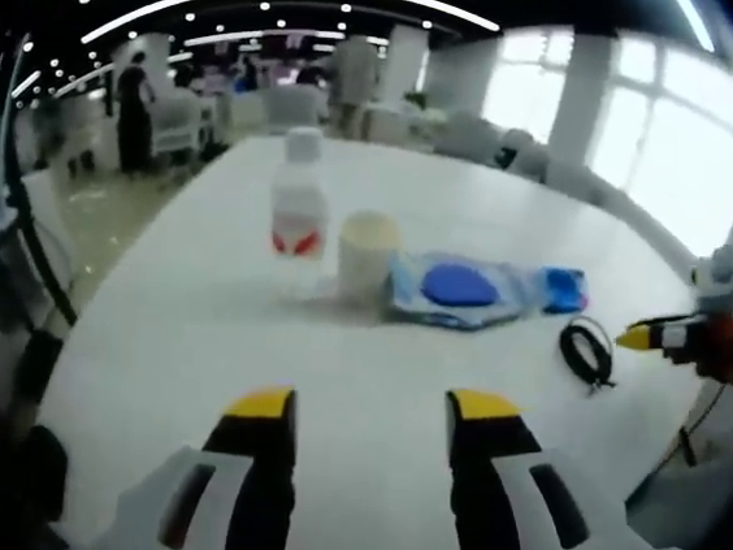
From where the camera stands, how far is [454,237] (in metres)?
0.469

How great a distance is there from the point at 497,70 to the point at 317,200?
468.5 cm

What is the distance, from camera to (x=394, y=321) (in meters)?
0.291

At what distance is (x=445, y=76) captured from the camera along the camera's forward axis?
415.6 cm

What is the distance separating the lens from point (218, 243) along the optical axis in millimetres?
347

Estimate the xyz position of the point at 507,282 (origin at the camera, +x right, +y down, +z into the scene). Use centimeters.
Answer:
(20.1, 1.1, 35.9)

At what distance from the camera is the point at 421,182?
0.686 metres

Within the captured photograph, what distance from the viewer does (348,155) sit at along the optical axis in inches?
30.67

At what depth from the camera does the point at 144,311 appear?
232 mm

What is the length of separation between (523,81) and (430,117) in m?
1.590

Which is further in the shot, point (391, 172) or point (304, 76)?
point (304, 76)

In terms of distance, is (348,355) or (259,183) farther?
(259,183)

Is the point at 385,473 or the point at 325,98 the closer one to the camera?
the point at 385,473

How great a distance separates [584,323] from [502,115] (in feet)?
13.332

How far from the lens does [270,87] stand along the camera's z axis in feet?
5.853

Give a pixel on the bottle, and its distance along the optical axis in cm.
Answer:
(299, 216), 22.8 cm

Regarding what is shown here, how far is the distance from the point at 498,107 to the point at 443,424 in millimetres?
4447

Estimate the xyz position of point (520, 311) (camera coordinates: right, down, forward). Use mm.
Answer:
(202, 47, 321)
